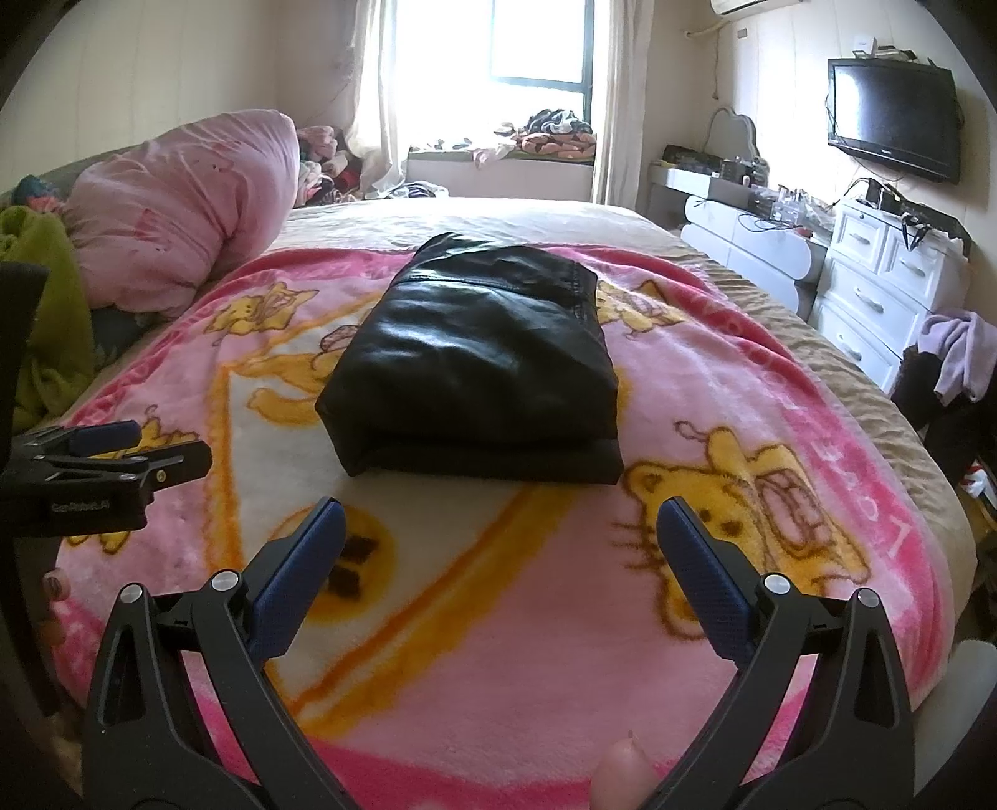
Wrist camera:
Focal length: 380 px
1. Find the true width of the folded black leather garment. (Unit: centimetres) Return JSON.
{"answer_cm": 18.6}
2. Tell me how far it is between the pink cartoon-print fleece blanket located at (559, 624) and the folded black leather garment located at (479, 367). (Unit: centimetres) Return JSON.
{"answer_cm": 16.2}
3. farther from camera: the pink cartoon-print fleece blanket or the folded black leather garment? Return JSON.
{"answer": "folded black leather garment"}
